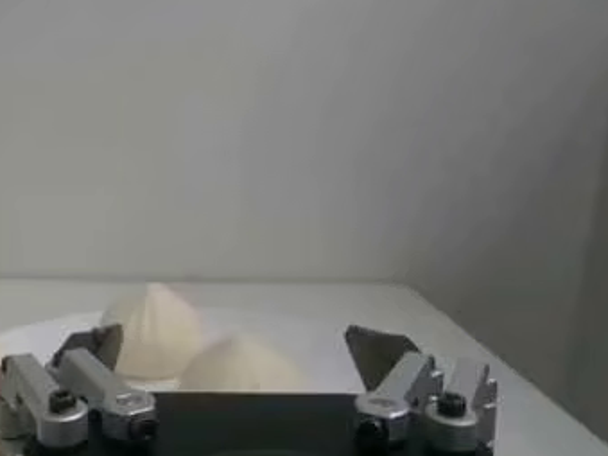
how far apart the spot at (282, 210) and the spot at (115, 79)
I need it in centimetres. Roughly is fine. Around 23 cm.
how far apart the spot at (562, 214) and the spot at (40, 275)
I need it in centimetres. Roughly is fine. Around 60 cm.
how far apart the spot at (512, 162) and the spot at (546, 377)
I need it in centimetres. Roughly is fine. Around 27 cm.
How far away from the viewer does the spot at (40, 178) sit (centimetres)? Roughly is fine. Around 59 cm.
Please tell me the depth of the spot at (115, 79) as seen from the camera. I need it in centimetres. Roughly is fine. Around 58 cm.
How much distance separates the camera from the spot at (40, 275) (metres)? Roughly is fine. Around 0.62 m.
